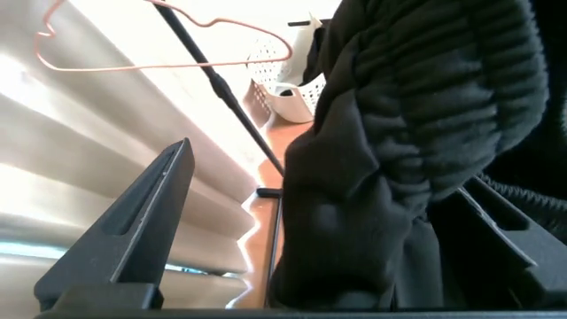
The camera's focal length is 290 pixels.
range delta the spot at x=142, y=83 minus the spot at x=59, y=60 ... 15.4 cm
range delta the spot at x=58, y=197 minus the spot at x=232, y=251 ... -67.2 cm
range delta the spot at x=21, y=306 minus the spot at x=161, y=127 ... -30.5 cm
